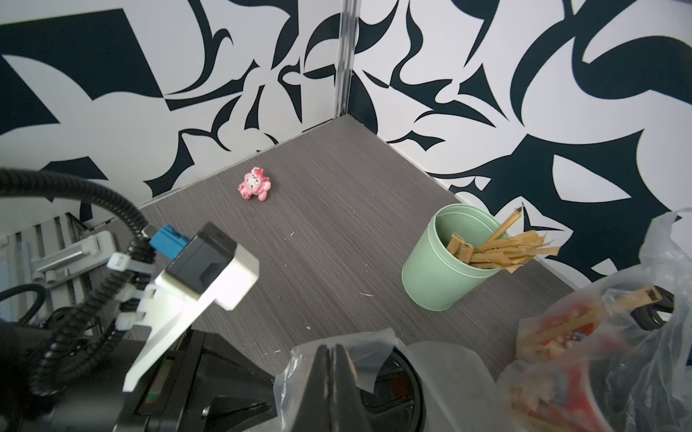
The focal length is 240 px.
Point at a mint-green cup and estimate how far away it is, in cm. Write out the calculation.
Location: (438, 279)
Edge pixels: (426, 309), (485, 211)
Span in pixels = √((485 − 426)² + (309 − 211)²) = 114 px
True span ≈ 17.7 cm
Depth = focal length × true span / span in pixels = 240 × 17.7 / 114 = 37.3 cm
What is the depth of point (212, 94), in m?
0.539
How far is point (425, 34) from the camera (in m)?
0.510
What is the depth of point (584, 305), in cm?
29.6
